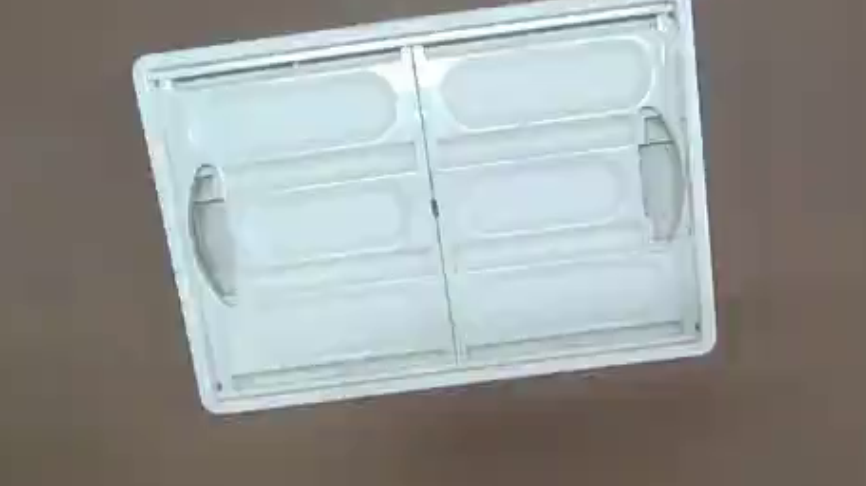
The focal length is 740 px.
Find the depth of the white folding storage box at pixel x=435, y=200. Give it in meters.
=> 0.573 m, roughly.
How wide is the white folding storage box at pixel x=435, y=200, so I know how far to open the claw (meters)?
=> Maybe 0.278 m.
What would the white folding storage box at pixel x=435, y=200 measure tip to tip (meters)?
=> 0.416 m.
